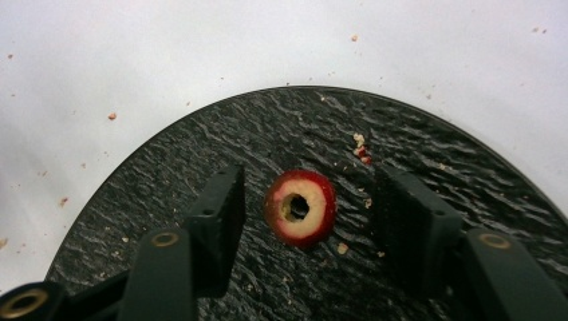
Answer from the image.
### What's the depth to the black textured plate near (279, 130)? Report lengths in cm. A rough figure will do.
13 centimeters

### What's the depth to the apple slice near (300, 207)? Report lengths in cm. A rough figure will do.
11 centimeters

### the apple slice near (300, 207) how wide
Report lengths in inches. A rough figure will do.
1 inch

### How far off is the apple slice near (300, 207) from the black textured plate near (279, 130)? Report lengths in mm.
36 millimeters

